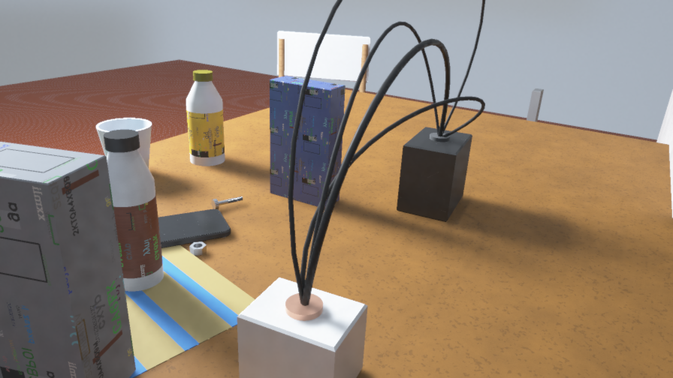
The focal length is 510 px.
Prompt: how far between the bolt near (218, 203) and the box near (310, 136)
Measure in meters. Reply in plain English.
Response: Just about 0.15 meters.

Prompt: Checking: how far is the bolt near (218, 203) from my camera right now, in meters? Reply in plain English.
Response: Close to 0.69 meters.

Prompt: What depth would a depth sensor at the camera report for the box near (310, 136), in meters? Reply in plain English.
Response: 0.68 meters from the camera.

Prompt: is the spot at (420, 181) behind the bottle near (205, 121) depth-wise
Answer yes or no.
Response: No.

